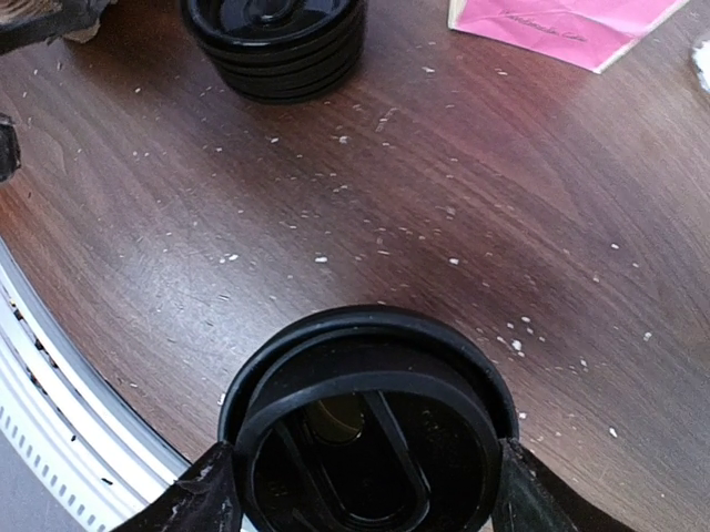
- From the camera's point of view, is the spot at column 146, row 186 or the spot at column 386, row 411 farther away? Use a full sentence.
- In this photo, of the spot at column 386, row 411 and the spot at column 146, row 186, the more distant one is the spot at column 146, row 186.
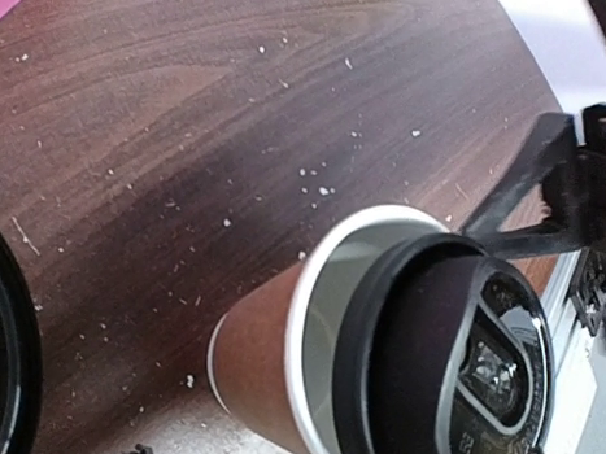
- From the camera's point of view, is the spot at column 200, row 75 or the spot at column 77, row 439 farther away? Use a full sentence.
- In this photo, of the spot at column 77, row 439 and the spot at column 200, row 75, the more distant one is the spot at column 200, row 75.
